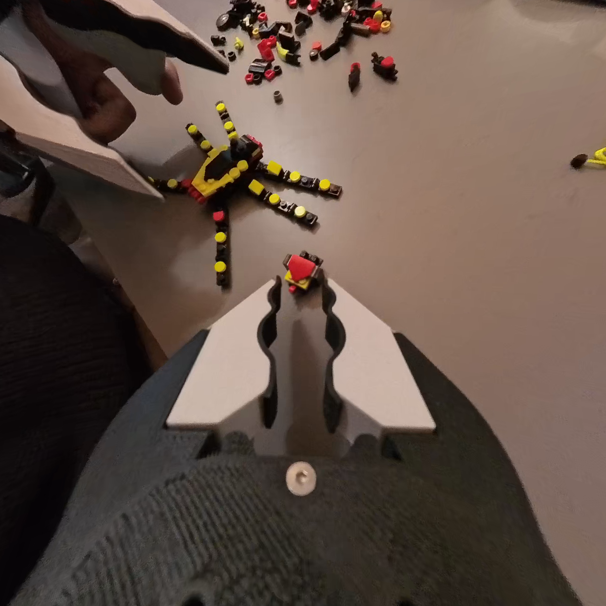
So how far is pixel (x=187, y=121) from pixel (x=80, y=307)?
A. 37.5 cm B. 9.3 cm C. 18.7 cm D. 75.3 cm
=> C
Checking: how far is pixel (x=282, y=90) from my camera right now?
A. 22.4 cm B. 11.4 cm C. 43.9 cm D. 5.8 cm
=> A
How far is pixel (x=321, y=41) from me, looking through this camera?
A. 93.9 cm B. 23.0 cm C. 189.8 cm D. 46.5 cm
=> B
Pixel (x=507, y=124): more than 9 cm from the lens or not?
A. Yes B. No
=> A
